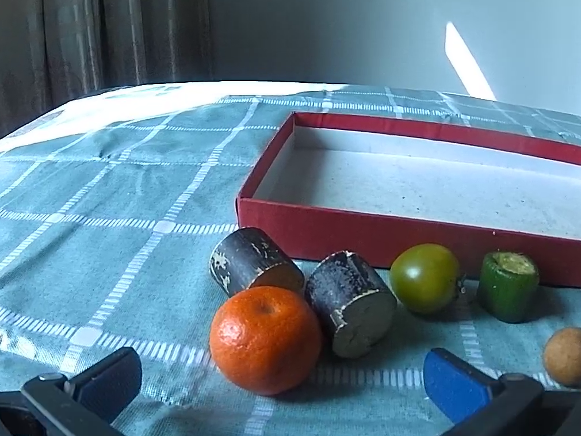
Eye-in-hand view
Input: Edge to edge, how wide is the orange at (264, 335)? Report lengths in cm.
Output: 4.3
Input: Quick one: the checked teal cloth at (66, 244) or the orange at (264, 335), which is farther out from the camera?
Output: checked teal cloth
